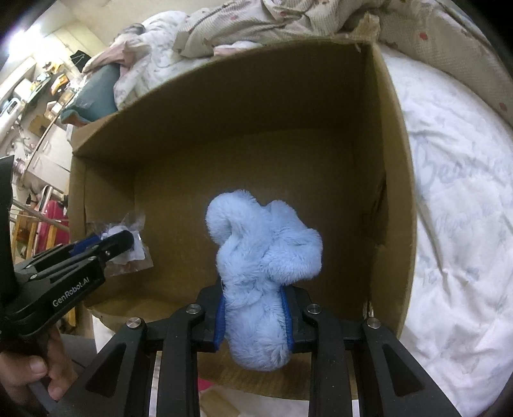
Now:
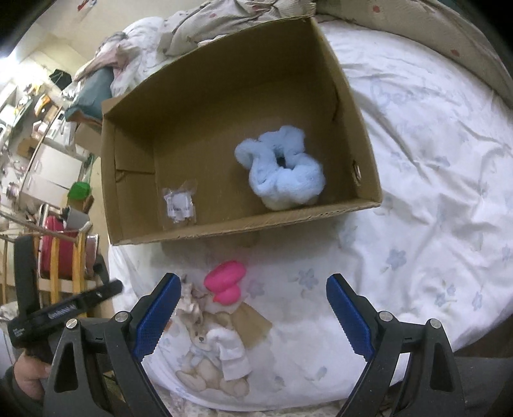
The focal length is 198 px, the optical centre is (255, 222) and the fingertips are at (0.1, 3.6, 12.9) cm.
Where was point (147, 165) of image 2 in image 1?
[126, 209]
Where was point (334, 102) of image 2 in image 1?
[376, 194]
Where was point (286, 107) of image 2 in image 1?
[307, 174]
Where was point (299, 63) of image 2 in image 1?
[335, 112]
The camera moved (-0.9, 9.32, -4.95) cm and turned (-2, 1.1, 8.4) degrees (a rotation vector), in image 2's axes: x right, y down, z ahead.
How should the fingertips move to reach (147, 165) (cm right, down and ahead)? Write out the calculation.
In image 1: (126, 209)
Lens distortion: too large to triangulate
Depth by eye: about 27.1 cm
Right of the camera: about -17.0 cm
Down from the camera: about -9.1 cm
From the fingertips = (right, down, depth) - fingertips = (-17.0, -9.1, 27.1) - (0.1, 3.6, 12.9) = (-17.1, -12.7, 14.2) cm
Between the fingers? no
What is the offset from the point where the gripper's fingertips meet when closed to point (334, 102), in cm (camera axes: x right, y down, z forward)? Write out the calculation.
In image 1: (376, 194)
Lens distortion: too large to triangulate
Depth by eye: about 16.6 cm
Right of the camera: about 8.3 cm
Down from the camera: about -12.5 cm
From the fingertips = (right, down, depth) - fingertips = (8.3, -12.5, 16.6) - (0.1, 3.6, 12.9) = (8.2, -16.1, 3.7) cm
Between the fingers? no
